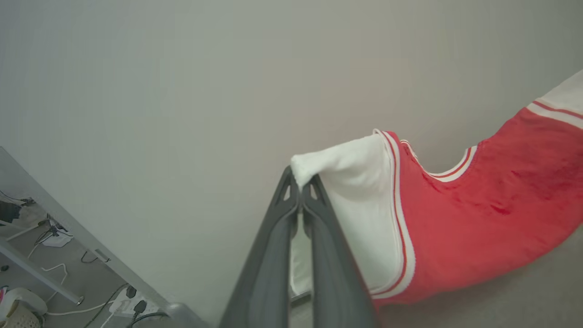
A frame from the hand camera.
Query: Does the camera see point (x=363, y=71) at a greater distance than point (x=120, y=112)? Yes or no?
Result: yes
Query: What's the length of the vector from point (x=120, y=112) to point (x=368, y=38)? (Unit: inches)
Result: 13.6 inches
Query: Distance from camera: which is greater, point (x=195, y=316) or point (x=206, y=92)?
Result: point (x=195, y=316)
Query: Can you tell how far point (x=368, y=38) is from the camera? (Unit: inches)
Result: 12.3 inches
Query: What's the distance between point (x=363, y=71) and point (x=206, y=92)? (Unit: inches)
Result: 9.0 inches
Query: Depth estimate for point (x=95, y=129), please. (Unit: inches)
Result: 10.7 inches
